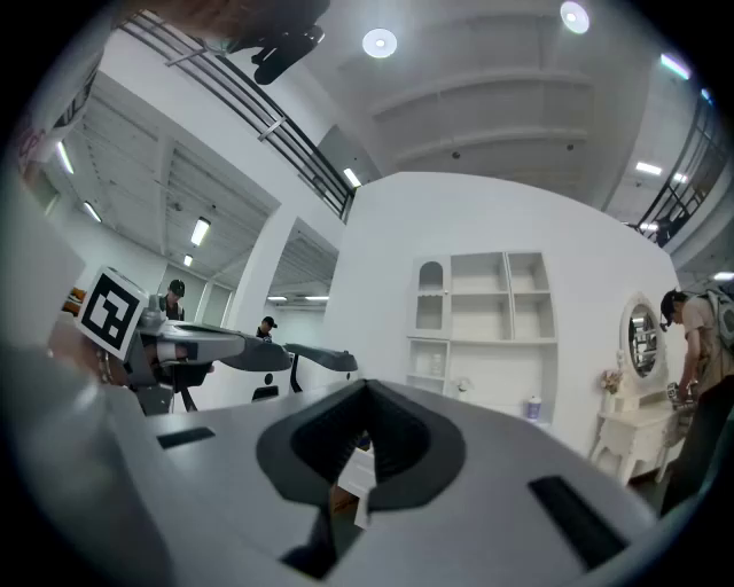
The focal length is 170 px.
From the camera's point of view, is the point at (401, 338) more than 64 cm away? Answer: Yep
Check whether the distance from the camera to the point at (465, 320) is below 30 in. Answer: Nope
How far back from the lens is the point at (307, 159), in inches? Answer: Estimated at 88.4 in.
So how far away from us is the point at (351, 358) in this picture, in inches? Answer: I'd say 50.8 in.
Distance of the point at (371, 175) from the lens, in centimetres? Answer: The depth is 411.4 cm.
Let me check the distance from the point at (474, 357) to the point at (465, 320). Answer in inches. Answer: Somewhere around 11.6 in.
